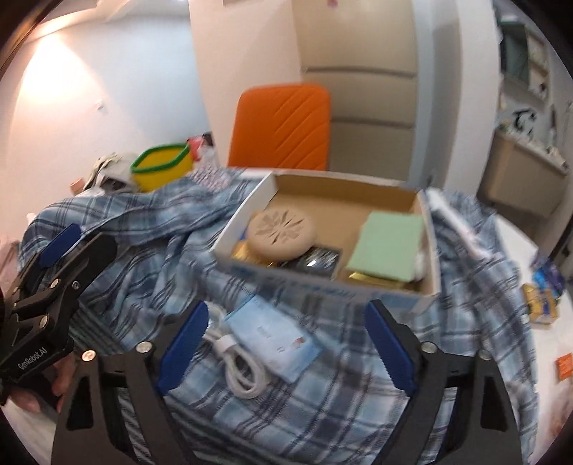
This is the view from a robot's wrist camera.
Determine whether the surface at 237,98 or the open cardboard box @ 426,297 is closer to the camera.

open cardboard box @ 426,297

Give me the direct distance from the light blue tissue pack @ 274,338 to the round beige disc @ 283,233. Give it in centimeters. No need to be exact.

12

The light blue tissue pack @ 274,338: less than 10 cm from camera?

Nope

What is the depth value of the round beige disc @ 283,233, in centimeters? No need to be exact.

25

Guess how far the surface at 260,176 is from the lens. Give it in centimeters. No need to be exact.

44

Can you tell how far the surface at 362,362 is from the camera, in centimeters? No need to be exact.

16

